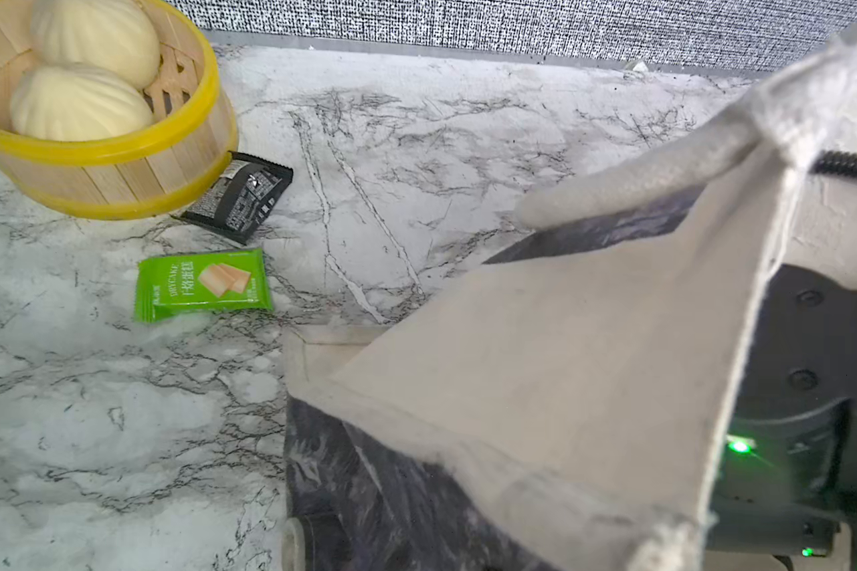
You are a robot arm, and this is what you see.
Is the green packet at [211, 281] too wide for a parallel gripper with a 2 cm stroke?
Yes

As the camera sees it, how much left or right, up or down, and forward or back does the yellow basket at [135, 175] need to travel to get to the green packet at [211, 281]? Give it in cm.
4.8 cm to the right, 6.8 cm down, 0.8 cm forward

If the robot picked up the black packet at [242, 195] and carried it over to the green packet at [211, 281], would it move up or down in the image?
Down

